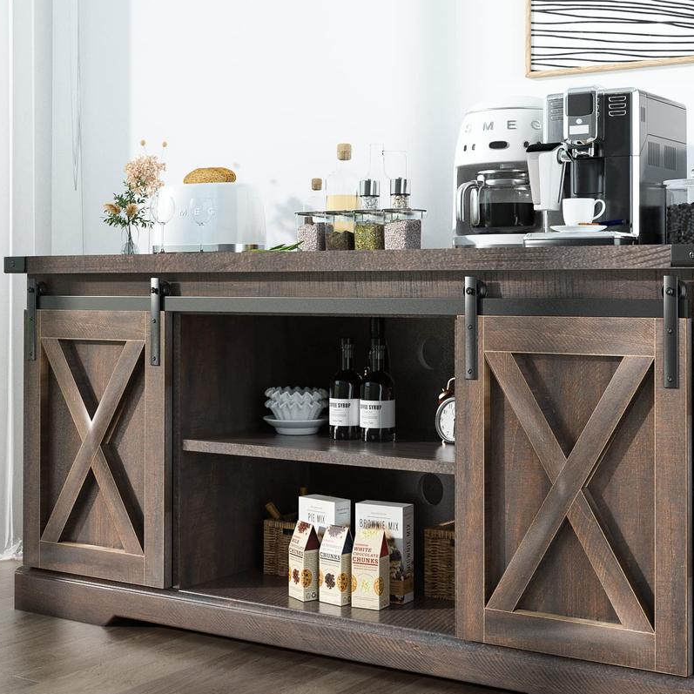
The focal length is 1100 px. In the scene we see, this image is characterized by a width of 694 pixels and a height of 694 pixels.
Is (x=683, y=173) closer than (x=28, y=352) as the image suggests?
Yes

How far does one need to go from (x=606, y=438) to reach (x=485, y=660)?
562 mm

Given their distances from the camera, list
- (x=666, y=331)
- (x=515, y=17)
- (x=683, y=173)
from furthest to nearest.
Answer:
(x=515, y=17), (x=683, y=173), (x=666, y=331)

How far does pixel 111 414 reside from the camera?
2885 mm

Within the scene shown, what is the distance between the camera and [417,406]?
3109 millimetres

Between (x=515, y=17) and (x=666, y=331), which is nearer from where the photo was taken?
(x=666, y=331)

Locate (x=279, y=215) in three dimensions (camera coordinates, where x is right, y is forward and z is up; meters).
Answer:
(-0.21, 3.42, 0.41)

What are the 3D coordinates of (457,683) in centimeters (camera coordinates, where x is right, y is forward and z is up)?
(25, 248, -75)

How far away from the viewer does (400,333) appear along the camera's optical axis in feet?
10.3

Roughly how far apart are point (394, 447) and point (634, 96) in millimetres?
991

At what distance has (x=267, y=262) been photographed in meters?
2.60

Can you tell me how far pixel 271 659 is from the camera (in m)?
2.66

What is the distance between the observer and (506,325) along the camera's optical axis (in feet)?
7.58

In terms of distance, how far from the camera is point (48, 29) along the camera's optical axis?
3885 mm

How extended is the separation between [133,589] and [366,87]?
1.57 m

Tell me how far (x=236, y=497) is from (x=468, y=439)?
0.89 metres

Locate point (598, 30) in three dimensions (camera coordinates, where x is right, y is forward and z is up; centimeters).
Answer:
(67, 289, 84)

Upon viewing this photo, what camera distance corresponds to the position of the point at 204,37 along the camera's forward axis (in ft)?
11.8

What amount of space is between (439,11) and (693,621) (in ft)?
6.05

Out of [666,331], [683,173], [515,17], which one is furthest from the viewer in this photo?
[515,17]

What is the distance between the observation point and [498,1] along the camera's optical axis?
9.99ft

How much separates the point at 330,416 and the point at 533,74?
1.08 m

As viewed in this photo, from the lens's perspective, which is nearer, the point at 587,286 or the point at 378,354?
the point at 587,286
